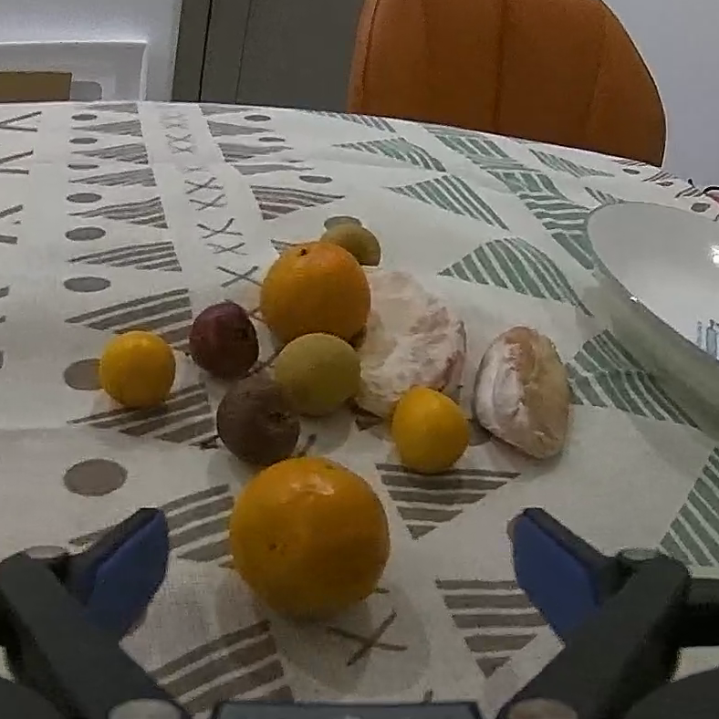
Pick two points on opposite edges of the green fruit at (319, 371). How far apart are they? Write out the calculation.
Real span: about 2.6 cm
Edge pixels: (296, 338), (342, 404)
Span in pixels = sqrt((342 - 296)^2 + (404 - 338)^2) = 80 px
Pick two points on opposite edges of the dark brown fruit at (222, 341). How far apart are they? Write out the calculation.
Real span: about 2.3 cm
Edge pixels: (190, 351), (256, 332)
Span in pixels = sqrt((256 - 190)^2 + (351 - 332)^2) = 69 px
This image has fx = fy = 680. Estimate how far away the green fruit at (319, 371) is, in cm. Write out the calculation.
Depth = focal length * real span / span in pixels = 680 * 2.6 / 80 = 22.1 cm
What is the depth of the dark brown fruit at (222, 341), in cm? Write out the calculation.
Depth = focal length * real span / span in pixels = 680 * 2.3 / 69 = 22.7 cm
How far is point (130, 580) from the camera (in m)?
0.117
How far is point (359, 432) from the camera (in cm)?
22.6
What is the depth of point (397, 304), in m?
0.269
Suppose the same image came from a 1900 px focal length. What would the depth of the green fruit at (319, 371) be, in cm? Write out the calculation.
Depth = focal length * real span / span in pixels = 1900 * 2.6 / 80 = 61.8 cm
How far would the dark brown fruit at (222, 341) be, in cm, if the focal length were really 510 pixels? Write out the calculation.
Depth = focal length * real span / span in pixels = 510 * 2.3 / 69 = 17.0 cm
